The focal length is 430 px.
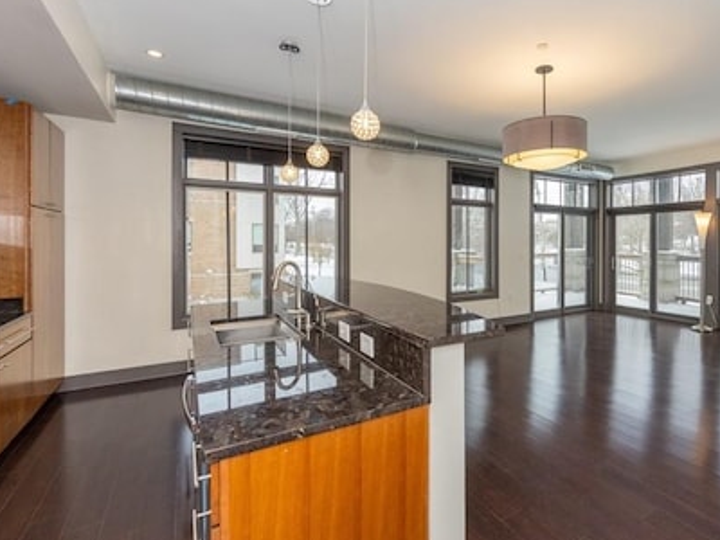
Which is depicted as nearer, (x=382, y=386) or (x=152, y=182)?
(x=382, y=386)

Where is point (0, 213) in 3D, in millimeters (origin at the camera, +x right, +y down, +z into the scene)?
(-2468, -430, 3538)

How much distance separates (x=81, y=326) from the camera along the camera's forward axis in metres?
4.52

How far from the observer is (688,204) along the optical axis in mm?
6063

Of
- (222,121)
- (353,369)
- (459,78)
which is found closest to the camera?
(353,369)

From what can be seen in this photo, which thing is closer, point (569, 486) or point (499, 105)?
point (569, 486)

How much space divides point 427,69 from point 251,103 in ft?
6.01

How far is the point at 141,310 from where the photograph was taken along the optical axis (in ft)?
15.5

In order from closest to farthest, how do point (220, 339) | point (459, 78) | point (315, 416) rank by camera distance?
point (315, 416), point (220, 339), point (459, 78)

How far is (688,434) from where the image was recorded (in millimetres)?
2763

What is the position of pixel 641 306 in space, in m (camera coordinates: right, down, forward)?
(5.17, 0.67, 7.02)

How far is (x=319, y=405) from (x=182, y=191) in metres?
3.92

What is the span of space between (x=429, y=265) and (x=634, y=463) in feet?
12.6

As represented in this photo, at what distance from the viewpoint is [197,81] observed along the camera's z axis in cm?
432

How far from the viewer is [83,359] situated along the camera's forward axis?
454cm

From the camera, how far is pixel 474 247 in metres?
6.56

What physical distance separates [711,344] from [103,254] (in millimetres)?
7116

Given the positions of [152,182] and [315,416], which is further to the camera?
[152,182]

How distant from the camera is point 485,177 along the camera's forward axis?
650 centimetres

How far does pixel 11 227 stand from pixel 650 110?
598 centimetres

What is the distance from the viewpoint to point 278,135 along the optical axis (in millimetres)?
4918

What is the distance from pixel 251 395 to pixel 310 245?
3941mm

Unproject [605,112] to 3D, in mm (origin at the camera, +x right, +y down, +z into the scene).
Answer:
(2870, -1836, 4412)
